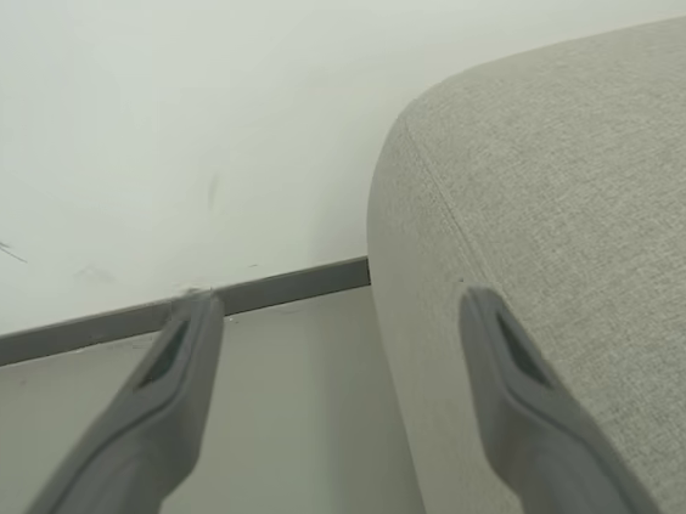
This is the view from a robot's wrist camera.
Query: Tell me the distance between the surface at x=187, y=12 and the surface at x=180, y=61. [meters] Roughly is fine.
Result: That's roughly 0.05 m.
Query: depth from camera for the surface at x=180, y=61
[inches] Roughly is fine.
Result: The depth is 26 in.
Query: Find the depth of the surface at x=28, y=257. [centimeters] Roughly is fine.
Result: That's 74 cm.
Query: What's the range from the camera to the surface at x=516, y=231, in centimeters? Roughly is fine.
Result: Close to 28 cm.
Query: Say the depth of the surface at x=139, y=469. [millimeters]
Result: Depth: 73 mm.
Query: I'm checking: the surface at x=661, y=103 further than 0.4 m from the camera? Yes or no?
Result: No
